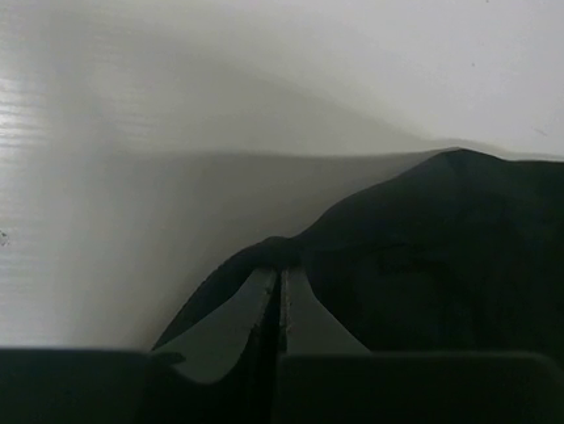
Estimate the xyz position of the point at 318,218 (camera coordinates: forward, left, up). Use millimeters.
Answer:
(279, -20, -3)

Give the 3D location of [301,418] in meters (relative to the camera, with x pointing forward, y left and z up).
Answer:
(0.032, -0.001, -0.013)

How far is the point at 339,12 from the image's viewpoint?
25.9cm

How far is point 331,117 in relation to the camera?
0.885 feet

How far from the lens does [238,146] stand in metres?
0.25

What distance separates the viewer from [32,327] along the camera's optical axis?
0.23 metres

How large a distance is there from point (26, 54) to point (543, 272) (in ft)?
1.05

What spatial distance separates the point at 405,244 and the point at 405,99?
0.08 meters

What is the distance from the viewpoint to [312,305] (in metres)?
0.10

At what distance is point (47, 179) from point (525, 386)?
22.5 cm

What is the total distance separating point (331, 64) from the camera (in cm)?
26.4

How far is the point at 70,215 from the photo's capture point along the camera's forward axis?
23.0 centimetres

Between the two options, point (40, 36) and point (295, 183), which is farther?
point (295, 183)

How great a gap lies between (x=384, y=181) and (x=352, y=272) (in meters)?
0.06

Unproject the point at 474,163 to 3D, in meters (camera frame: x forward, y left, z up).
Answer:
(0.305, -0.116, 0.029)

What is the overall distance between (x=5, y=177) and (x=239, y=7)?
127 mm

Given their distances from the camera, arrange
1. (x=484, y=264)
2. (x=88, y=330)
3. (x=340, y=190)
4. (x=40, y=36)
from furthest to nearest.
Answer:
1. (x=484, y=264)
2. (x=340, y=190)
3. (x=88, y=330)
4. (x=40, y=36)

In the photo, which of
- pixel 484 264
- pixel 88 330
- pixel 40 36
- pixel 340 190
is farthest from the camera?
pixel 484 264

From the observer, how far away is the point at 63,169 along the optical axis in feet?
0.74

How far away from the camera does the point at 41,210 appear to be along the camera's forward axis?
0.740 ft

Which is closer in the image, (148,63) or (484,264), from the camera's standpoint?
(148,63)

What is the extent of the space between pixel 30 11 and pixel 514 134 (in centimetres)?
27.8
